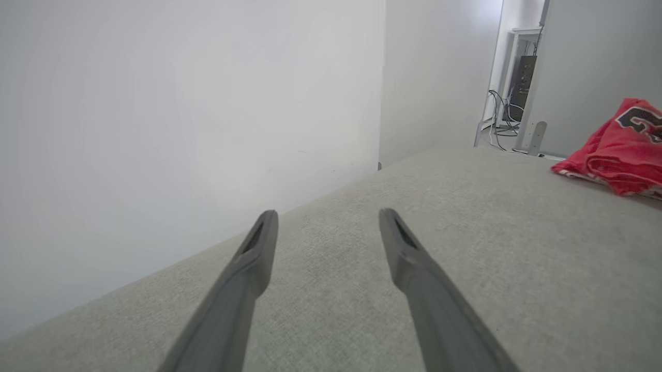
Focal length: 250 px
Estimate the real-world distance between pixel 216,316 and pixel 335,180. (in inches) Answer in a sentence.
The segment joining pixel 216,316 and pixel 335,180 has a length of 20.5 inches.
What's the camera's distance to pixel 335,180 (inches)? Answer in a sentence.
The range from the camera to pixel 335,180 is 22.8 inches.
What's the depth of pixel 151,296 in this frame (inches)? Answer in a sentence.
From the viewpoint of this photo, pixel 151,296 is 8.1 inches away.
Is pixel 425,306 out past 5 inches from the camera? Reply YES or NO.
NO
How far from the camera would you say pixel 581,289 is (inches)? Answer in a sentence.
Relative to the camera, pixel 581,289 sits at a depth of 6.8 inches.
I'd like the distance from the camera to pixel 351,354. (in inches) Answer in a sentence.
Along the camera's viewing axis, pixel 351,354 is 5.7 inches out.
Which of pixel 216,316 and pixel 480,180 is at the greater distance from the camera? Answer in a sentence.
Of pixel 216,316 and pixel 480,180, the more remote from the camera is pixel 480,180.
